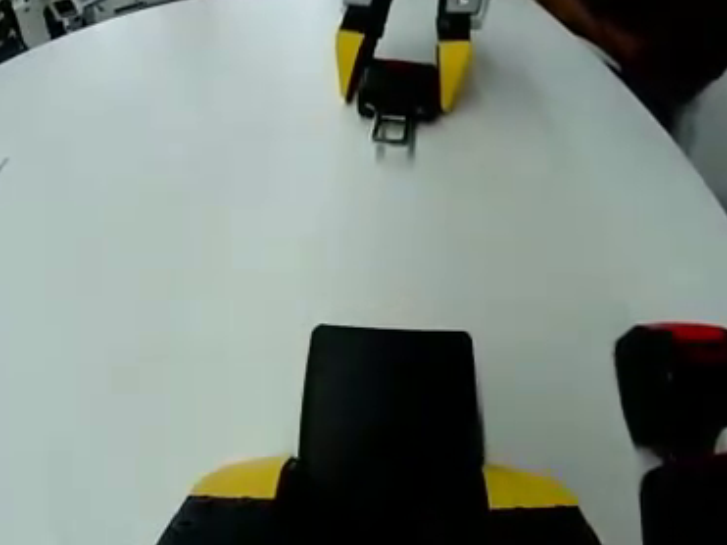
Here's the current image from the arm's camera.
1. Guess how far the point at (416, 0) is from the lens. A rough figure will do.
~17 in
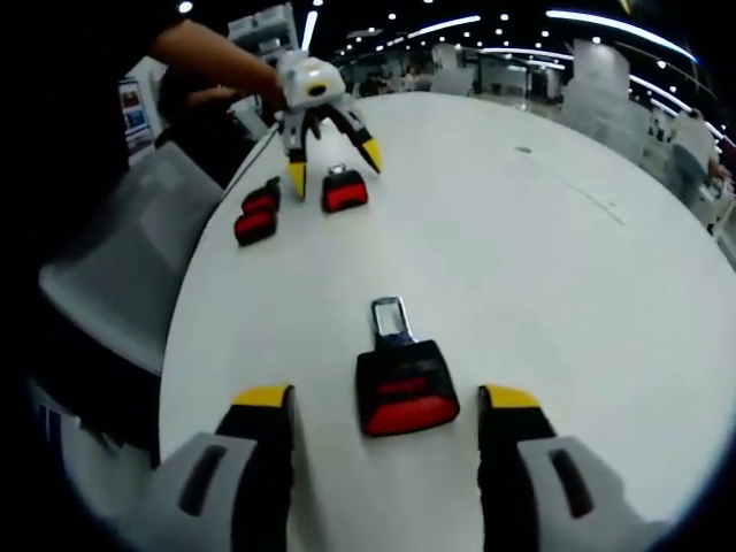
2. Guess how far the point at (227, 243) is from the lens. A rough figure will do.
~11 in
